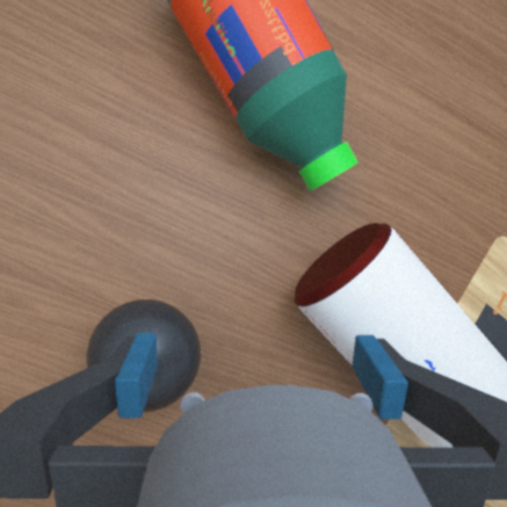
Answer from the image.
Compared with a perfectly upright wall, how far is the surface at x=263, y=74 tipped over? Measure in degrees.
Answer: 51
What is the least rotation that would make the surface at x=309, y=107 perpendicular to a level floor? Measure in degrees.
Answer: 53
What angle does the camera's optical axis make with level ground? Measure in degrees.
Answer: 74
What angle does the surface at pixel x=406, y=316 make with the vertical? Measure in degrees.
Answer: 81
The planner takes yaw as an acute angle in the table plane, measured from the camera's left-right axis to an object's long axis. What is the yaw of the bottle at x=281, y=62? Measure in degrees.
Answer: 58
